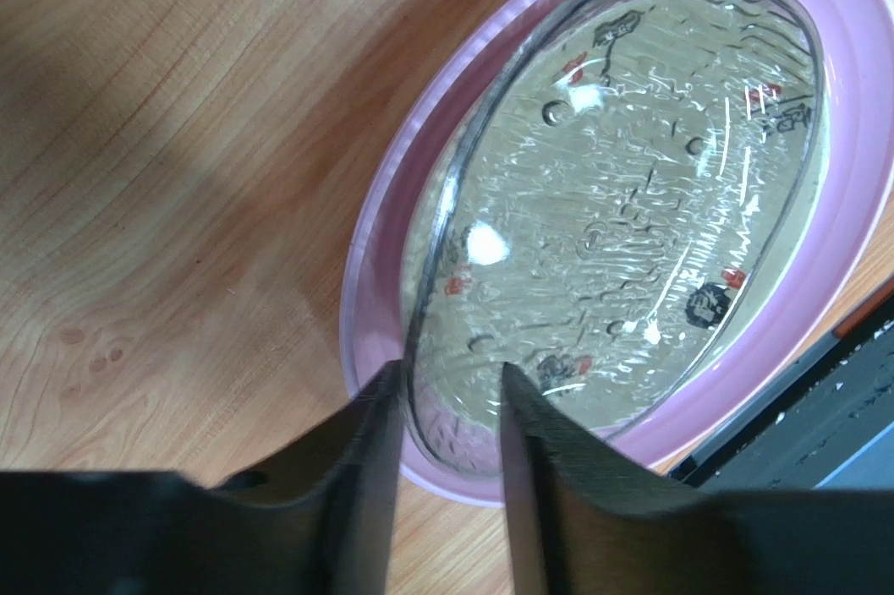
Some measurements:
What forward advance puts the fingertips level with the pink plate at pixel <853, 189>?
72 mm
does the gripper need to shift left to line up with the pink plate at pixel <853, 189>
no
